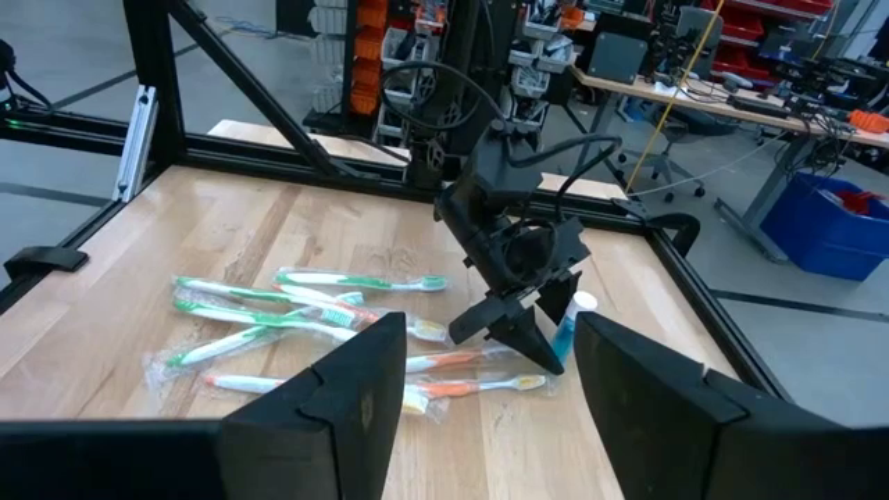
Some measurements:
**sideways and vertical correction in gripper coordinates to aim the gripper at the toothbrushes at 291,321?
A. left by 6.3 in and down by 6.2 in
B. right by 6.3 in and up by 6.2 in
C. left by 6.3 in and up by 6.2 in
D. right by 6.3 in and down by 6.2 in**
A

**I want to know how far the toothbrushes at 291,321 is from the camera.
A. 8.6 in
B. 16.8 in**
B

